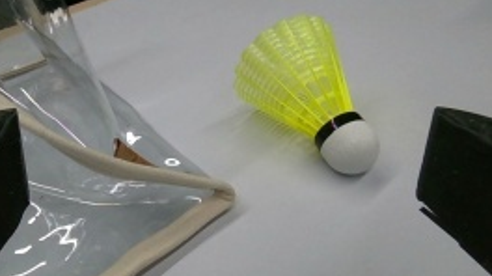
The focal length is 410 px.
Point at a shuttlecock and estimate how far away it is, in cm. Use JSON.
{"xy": [291, 82], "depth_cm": 20.8}
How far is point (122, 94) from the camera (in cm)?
29.3
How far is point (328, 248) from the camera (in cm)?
16.8
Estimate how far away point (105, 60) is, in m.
0.342
